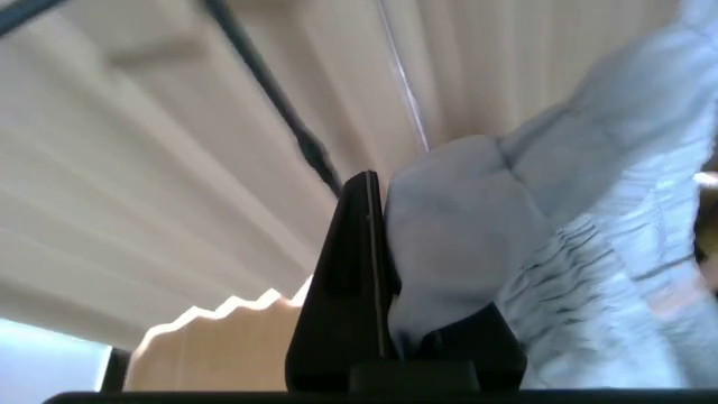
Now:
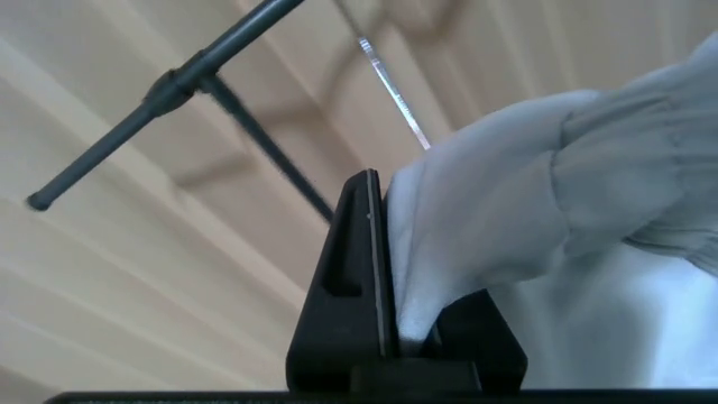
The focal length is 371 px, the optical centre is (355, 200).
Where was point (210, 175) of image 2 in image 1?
[151, 56]
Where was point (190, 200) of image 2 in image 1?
[126, 82]
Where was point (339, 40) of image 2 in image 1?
out of view
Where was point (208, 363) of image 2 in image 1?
[139, 250]
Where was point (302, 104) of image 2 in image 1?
out of view
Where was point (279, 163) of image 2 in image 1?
[247, 63]
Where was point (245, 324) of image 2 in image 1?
[181, 217]
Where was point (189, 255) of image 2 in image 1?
[121, 142]
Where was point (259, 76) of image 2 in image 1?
out of view
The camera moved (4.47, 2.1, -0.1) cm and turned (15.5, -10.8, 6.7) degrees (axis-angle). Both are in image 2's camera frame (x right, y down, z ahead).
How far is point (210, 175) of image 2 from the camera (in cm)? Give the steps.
Same point in image 1: (151, 56)
Lens distortion: small
Corrected for the turn = (151, 56) rotated by (-15.5, 10.8, -6.7) degrees = (235, 187)
Shift in x = 235 - 210 = 25 px
Pixels from centre = 235 - 355 = -120 px
Depth = (focal length * move right - pixels from centre * move ahead) / shift = (371 * 4.47 - (-120) * (-0.1)) / 25 = (1658.37 - 12) / 25 = 1646.37 / 25 = 65.9 cm
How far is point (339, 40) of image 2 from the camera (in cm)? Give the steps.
Same point in image 1: out of view, so can't triangulate
Depth: about 53.7 cm
